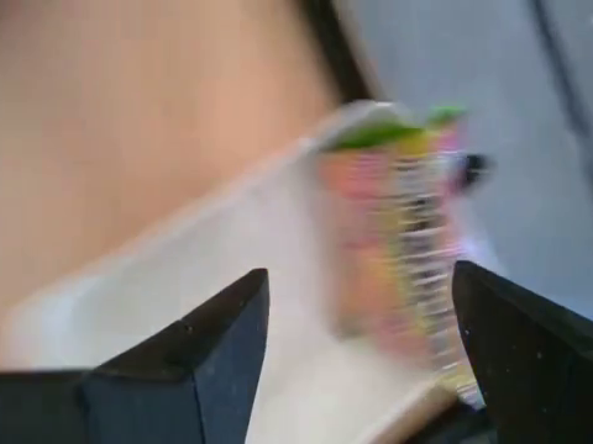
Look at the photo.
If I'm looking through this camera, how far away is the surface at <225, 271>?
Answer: Close to 9.9 inches.
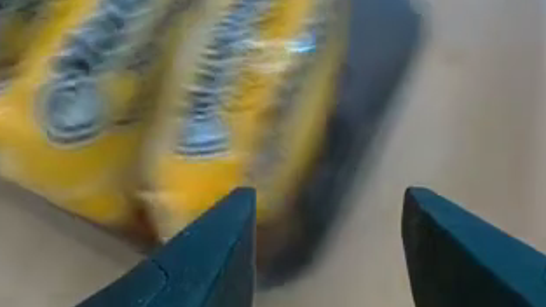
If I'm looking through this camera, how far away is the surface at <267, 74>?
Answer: Close to 6.2 inches.
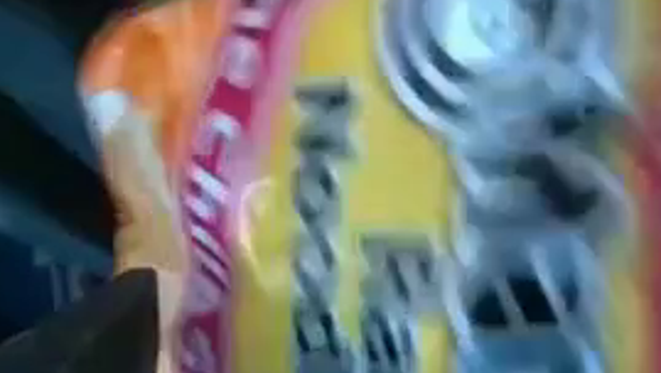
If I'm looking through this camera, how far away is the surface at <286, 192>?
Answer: Close to 3.4 inches.
